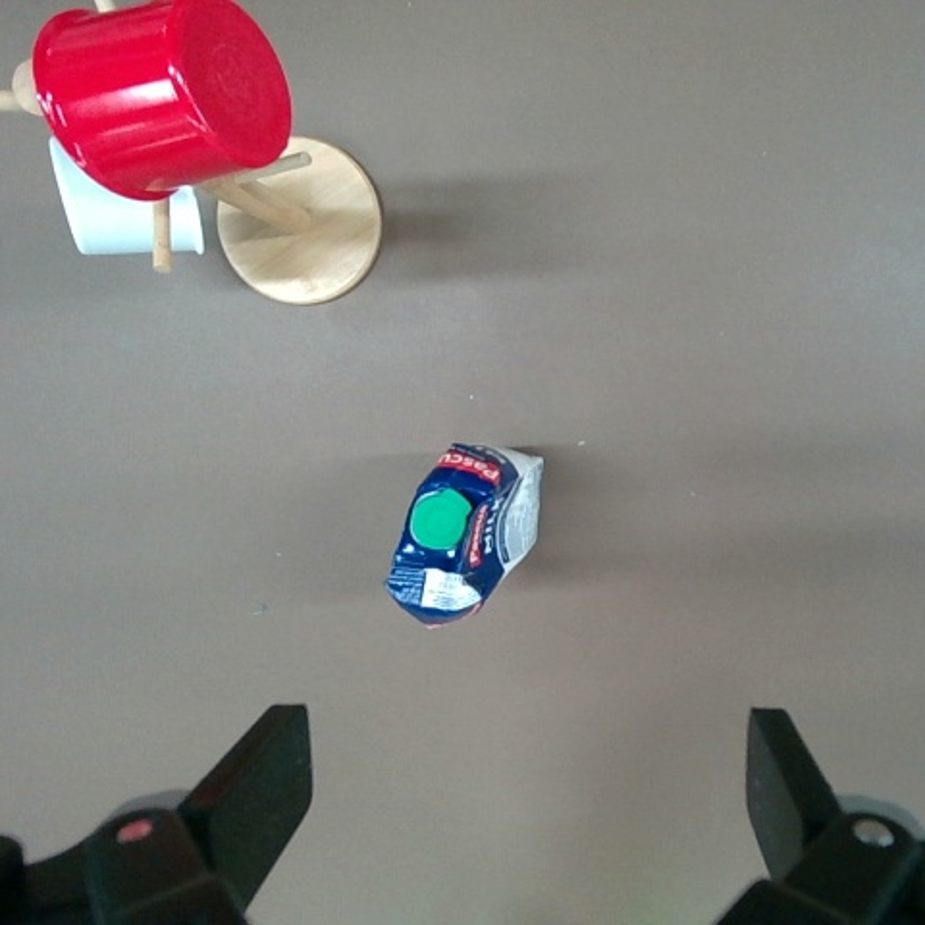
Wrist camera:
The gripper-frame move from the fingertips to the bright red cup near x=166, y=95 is 14.7 cm left, 19.5 cm up and 13.6 cm forward.
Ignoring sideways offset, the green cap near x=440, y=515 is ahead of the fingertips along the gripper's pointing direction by 26.2 cm.
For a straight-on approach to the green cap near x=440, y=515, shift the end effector 6.7 cm left and 1.4 cm up.
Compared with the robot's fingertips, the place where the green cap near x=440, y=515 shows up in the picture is higher.
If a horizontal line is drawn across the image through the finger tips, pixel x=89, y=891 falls below it.
